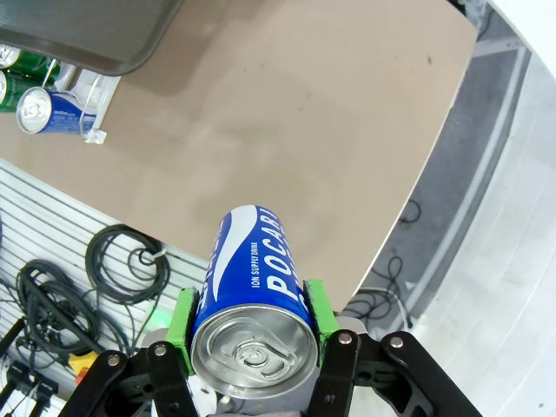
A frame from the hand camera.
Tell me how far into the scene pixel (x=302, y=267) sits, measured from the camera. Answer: Close to 19.4 in.
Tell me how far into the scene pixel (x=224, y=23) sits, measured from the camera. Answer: Close to 15.2 in.
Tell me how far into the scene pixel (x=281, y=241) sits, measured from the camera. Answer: Close to 6.5 in.
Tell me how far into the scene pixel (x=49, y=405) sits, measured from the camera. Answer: Close to 22.1 in.
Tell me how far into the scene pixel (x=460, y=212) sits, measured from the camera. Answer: Close to 61.8 in.
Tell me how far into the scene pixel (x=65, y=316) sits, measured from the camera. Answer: Close to 21.8 in.
